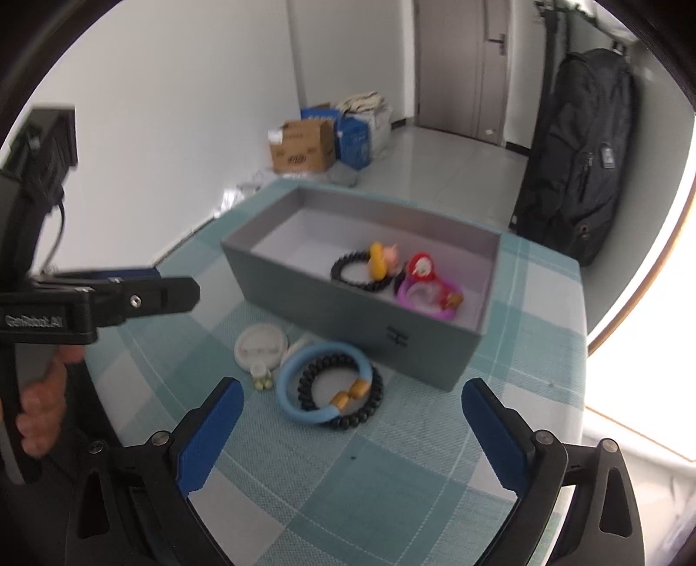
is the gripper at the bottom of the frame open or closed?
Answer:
It's open, with its two blue-padded fingers spread apart.
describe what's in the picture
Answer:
A gripper faces a table with a checked cloth, where an open grey box holds a few hair ties and small trinkets and more lie in front of it, with a black bag, cardboard box and door in the background.
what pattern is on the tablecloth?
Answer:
It has a teal and white checked pattern.
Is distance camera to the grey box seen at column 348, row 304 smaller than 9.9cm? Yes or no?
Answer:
no
